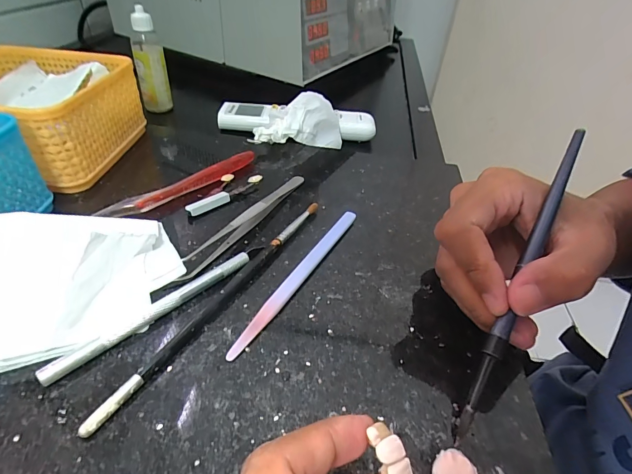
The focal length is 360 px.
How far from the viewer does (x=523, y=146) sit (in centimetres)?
112.6

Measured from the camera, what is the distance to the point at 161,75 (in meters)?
0.41

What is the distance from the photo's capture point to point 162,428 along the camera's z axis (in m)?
0.15

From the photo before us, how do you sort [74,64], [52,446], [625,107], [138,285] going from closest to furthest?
[52,446]
[138,285]
[74,64]
[625,107]

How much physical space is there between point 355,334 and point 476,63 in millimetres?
1081

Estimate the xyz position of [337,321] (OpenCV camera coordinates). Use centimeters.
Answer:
(1.2, 4.7, 20.2)

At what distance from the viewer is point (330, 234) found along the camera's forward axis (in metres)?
0.26

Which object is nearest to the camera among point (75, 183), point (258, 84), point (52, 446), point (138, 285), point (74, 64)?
point (52, 446)

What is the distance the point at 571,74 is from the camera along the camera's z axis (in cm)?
105.7

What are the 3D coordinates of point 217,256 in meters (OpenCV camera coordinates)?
(-0.063, 0.013, 0.232)

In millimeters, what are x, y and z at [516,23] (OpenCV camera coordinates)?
(559, -594, 1011)

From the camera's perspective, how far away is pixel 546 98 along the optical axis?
1.09 m

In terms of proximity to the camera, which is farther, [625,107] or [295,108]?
[625,107]

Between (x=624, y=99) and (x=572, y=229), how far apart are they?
3.927 ft

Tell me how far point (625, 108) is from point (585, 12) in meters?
0.29

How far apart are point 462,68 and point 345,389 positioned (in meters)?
1.08

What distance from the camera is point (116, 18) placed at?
55.1 cm

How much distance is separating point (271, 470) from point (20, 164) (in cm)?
23.6

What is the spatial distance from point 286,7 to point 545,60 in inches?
36.92

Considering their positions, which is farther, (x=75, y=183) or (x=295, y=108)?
(x=295, y=108)

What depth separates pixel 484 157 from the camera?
112.7cm

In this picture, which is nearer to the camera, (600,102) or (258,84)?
(258,84)

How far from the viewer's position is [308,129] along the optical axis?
1.165 ft
